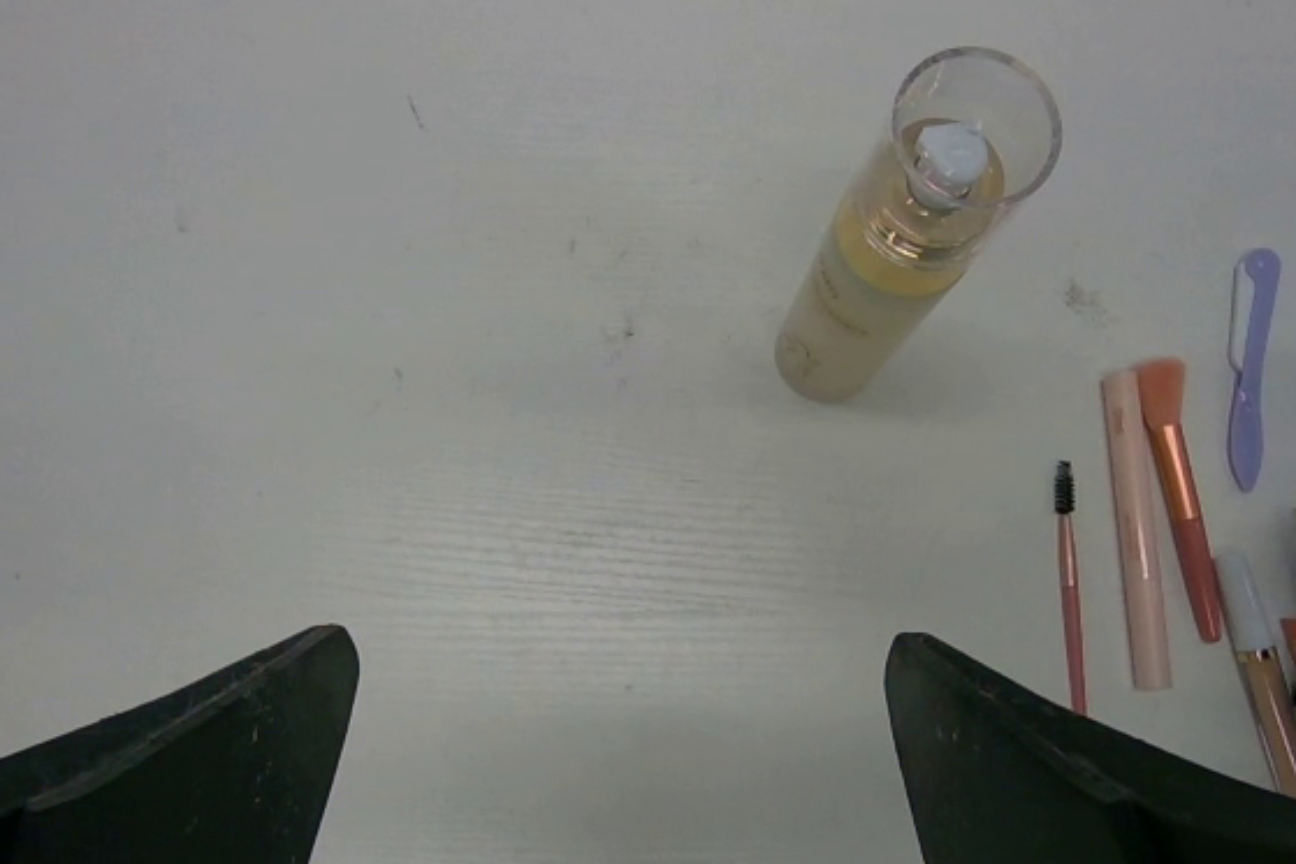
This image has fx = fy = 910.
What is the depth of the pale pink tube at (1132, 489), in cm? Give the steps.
True span ≈ 13.0 cm
Endpoints: (1120, 371), (1154, 689)
Apparent span = √((1154 - 1120)² + (689 - 371)²) = 320 px
Depth = focal length · true span / apparent span = 910 · 13.0 / 320 = 37.0 cm
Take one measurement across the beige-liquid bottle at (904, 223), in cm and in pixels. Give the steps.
True span ≈ 3.9 cm
Endpoints: (855, 181), (962, 273)
Apparent span = √((962 - 855)² + (273 - 181)²) = 141 px
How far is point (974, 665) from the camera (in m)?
0.12
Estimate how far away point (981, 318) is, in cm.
37.8
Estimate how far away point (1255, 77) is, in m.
0.40
